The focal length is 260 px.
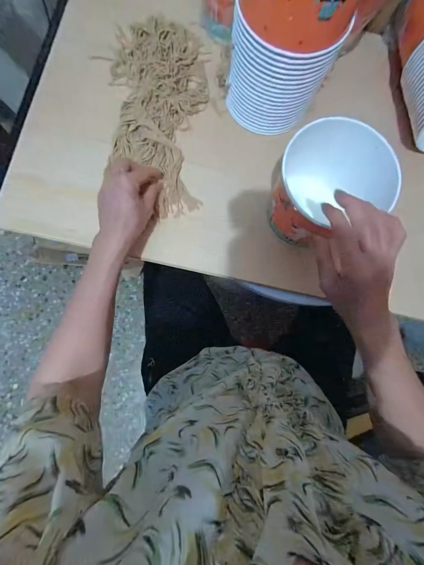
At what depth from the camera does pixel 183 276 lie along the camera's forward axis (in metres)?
0.60

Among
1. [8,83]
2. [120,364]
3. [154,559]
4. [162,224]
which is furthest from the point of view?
[120,364]

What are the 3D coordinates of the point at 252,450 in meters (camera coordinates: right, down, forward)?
(0.037, 0.154, 0.235)

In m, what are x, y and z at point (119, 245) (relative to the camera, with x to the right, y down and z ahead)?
(-0.132, -0.052, 0.366)

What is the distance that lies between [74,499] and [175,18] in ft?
2.47

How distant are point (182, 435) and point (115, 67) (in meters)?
0.64

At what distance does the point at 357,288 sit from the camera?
0.30 meters

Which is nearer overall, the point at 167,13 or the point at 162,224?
the point at 162,224

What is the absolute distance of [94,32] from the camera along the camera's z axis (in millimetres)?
501

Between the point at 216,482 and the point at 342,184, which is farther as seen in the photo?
the point at 342,184

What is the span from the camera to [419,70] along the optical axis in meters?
0.46

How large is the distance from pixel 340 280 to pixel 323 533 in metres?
0.23

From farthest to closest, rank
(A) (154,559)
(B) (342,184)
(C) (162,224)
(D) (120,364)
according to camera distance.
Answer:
(D) (120,364) > (C) (162,224) > (B) (342,184) > (A) (154,559)

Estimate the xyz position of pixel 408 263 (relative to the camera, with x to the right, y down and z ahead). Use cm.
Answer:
(50.5, -4.9, 66.0)

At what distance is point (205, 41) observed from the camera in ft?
1.70

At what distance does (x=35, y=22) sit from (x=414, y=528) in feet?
3.84

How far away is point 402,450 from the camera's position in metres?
0.33

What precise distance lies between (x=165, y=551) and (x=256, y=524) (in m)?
0.07

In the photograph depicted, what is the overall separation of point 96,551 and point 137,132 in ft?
1.77

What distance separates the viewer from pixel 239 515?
0.19 metres

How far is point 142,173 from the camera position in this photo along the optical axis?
1.412ft

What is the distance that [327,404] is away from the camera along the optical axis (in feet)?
1.38
